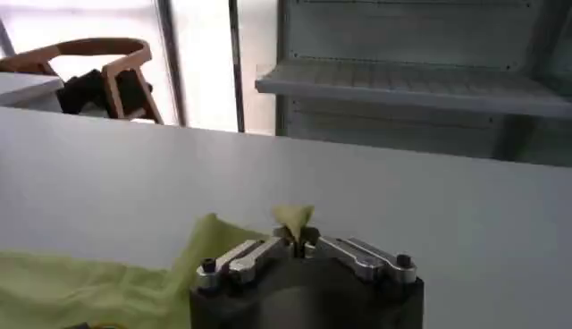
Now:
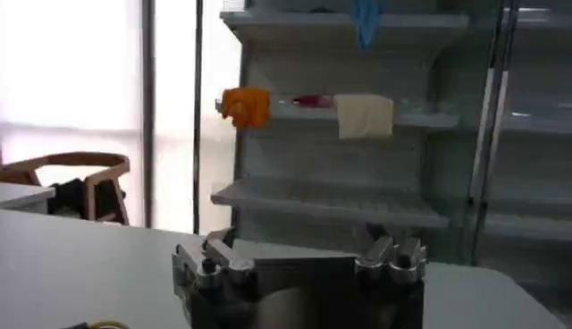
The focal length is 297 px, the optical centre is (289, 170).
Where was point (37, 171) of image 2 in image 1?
[50, 62]
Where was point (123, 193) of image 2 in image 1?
[149, 85]
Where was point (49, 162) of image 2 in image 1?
[62, 52]
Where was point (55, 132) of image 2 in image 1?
[59, 14]
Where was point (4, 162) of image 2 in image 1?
[14, 52]
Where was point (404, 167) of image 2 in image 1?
[508, 35]
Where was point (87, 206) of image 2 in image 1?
[112, 103]
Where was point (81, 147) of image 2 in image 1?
[94, 33]
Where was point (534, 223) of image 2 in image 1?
out of view
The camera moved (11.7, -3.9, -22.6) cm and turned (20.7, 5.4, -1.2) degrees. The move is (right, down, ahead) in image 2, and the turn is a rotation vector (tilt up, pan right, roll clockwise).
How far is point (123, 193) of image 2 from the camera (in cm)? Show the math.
Same point in image 1: (149, 85)
Lens distortion: small
Corrected for the turn = (149, 85) rotated by (-20.7, -5.4, 1.2) degrees = (120, 190)
Shift in x = 120 - 123 = -3 px, too small to triangulate
Depth by eye: about 189.0 cm
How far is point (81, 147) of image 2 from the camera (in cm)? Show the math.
Same point in image 1: (94, 33)
Lens distortion: small
Corrected for the turn = (94, 33) rotated by (-20.7, -5.4, 1.2) degrees = (75, 140)
Shift in y = 140 - 147 = -7 px, too small to triangulate
Depth by eye: about 203.0 cm
